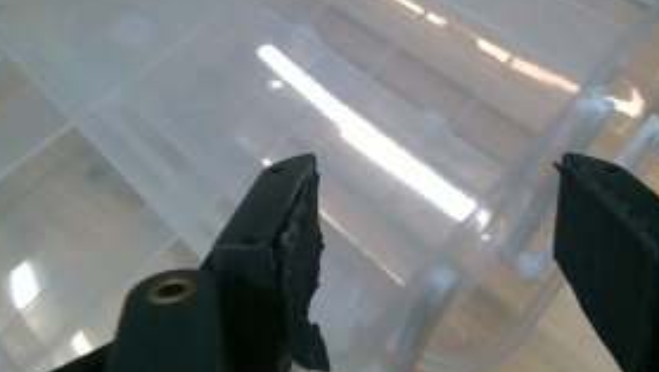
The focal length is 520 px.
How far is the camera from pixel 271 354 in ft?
0.255

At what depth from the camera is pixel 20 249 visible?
36.6cm

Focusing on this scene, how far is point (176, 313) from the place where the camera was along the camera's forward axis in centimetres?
6.6

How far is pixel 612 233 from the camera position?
0.076m

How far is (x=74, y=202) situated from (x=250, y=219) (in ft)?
1.095

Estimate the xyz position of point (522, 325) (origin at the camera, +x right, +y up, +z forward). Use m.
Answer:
(0.107, -0.078, 0.278)

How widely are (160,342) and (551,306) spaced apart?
269 millimetres

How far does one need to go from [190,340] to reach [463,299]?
0.251m

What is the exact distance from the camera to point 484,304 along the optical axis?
287mm

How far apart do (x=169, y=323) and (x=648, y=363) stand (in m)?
0.065

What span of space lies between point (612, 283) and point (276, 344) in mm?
52

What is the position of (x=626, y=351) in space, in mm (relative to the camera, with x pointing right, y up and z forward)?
(45, -25, 73)

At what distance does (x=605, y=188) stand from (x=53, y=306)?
13.46 inches

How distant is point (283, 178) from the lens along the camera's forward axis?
0.096m

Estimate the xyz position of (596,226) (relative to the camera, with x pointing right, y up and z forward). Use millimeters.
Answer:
(44, -7, 81)

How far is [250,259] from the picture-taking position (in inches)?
2.92

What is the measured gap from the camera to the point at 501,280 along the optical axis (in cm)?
28.9

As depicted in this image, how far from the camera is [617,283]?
0.075 meters
